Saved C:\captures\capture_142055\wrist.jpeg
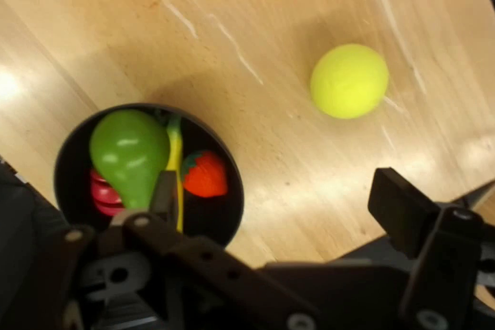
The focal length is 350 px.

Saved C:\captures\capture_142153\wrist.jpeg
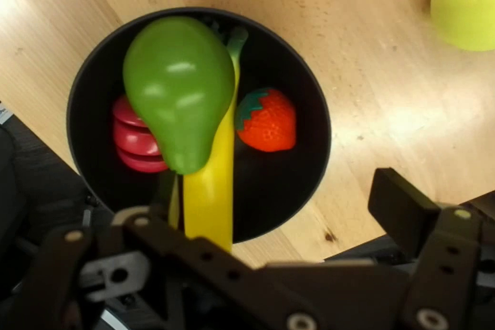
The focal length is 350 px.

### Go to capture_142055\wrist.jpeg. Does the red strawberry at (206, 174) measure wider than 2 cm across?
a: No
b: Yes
b

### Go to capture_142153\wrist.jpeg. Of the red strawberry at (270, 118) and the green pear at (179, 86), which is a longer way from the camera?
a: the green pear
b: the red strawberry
b

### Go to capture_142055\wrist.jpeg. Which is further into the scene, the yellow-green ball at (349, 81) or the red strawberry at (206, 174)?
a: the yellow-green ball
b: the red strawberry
b

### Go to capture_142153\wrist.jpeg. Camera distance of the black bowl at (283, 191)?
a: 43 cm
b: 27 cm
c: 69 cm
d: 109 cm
b

